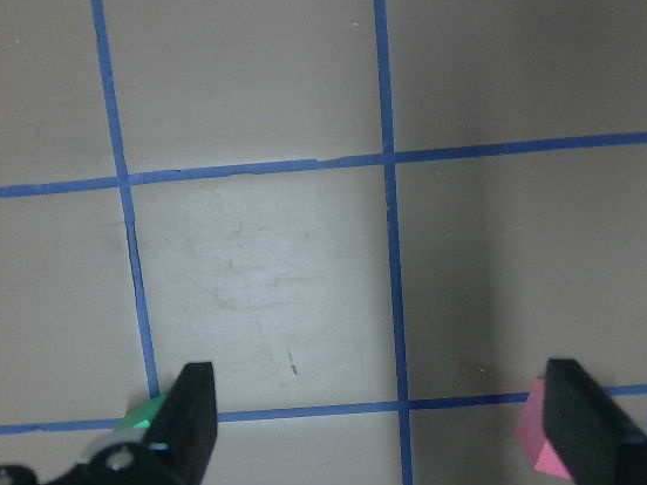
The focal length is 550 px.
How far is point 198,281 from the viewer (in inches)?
20.21

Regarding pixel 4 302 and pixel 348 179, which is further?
pixel 4 302

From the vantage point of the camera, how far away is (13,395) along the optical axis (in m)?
0.55

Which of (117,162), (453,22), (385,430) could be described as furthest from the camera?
(385,430)

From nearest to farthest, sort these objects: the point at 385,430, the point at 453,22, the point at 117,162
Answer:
the point at 453,22
the point at 117,162
the point at 385,430

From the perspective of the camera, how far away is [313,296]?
51.1 cm

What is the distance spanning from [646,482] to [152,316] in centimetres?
48.5

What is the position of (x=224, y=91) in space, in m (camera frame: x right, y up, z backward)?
(-0.086, 0.131, -0.478)

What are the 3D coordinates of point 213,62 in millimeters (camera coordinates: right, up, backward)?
(-94, 155, -474)

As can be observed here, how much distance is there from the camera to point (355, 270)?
504 millimetres

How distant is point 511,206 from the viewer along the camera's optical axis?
1.592 feet

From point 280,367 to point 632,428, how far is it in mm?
438

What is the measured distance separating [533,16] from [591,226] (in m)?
0.19

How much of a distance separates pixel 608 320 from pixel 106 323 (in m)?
0.47

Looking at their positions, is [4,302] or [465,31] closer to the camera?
[465,31]

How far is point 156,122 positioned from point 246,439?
0.31m

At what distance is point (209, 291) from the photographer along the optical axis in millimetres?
515

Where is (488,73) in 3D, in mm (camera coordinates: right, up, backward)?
(141, 145, -464)

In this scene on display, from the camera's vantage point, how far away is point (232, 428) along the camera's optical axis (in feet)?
1.77

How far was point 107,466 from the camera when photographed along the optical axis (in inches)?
3.84

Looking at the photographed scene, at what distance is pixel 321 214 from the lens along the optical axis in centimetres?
49.5

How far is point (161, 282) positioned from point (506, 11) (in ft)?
1.27

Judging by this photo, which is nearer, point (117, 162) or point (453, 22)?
point (453, 22)
